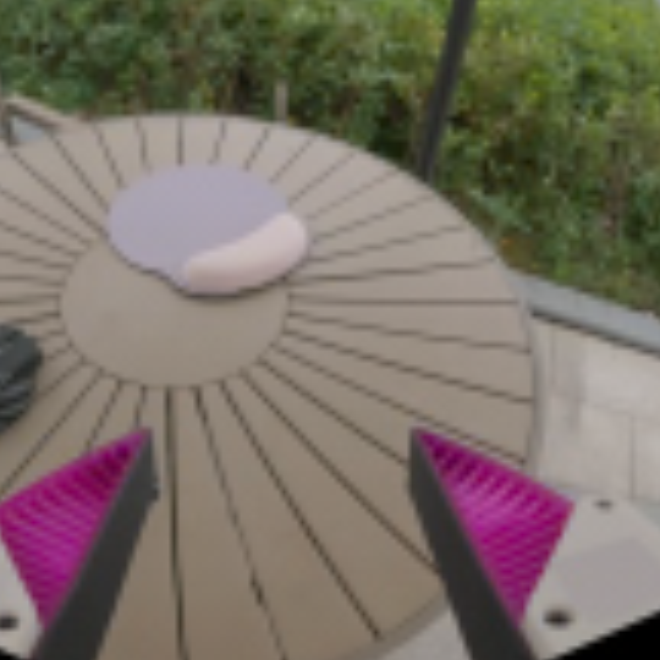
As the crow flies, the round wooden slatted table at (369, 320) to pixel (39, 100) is 236.9 cm.
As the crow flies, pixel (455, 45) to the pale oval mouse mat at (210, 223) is 69.6 cm.
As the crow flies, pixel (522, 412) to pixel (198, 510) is 31.6 cm.
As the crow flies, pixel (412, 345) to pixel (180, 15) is 195.7 cm.
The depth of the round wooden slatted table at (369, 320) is 56.2 cm.
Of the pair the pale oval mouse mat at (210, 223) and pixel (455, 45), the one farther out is pixel (455, 45).
